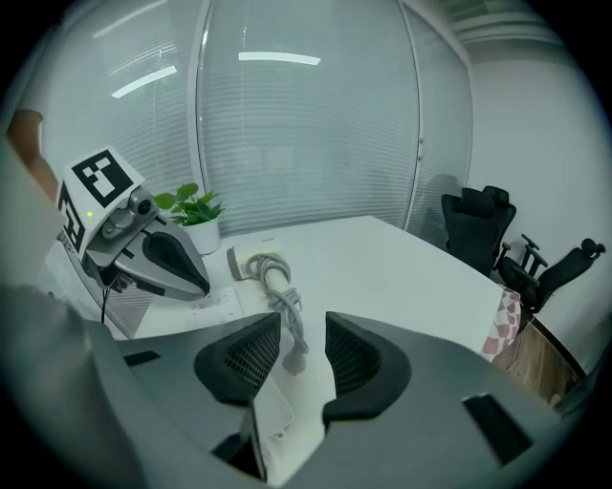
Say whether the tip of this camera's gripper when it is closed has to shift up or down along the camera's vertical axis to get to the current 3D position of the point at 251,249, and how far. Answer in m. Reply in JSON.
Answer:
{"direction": "up", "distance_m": 0.036}

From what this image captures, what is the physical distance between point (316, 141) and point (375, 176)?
346 millimetres

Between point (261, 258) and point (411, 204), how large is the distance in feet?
3.245

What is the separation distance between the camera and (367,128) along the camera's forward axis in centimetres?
52.9

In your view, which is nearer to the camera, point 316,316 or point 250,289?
point 316,316

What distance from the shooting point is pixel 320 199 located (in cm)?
62.0

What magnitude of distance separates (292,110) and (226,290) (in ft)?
2.017

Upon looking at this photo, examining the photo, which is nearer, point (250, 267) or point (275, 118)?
point (250, 267)

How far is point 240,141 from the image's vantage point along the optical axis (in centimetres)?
42.8

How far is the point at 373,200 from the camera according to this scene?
2.331 ft

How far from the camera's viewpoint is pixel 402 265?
0.331 m

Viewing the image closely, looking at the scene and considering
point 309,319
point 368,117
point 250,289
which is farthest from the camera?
point 368,117

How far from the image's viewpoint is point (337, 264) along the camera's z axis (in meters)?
0.347

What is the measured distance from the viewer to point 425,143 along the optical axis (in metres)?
0.644

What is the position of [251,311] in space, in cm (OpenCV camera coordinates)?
(-9.3, 12.2, 22.5)

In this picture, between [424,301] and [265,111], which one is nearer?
[424,301]

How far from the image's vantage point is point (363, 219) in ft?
2.066

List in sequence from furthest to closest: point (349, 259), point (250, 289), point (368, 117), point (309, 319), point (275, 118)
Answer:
point (368, 117) → point (275, 118) → point (349, 259) → point (250, 289) → point (309, 319)

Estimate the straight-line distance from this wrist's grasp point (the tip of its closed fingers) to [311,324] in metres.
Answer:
0.130

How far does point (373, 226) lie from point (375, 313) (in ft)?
1.359

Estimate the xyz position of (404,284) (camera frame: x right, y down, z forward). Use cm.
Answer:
(21.4, 9.4, 27.3)

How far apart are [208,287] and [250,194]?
1.486 feet

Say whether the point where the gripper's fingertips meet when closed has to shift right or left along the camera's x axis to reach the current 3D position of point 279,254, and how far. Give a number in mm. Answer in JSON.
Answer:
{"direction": "left", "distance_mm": 49}

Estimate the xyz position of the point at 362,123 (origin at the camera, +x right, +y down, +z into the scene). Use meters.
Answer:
(0.254, -0.527, 0.513)

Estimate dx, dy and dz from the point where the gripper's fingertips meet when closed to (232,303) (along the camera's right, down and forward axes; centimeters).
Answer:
(-11.4, 4.9, 10.6)

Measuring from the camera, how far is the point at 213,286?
27.5cm

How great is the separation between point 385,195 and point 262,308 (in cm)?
80.6
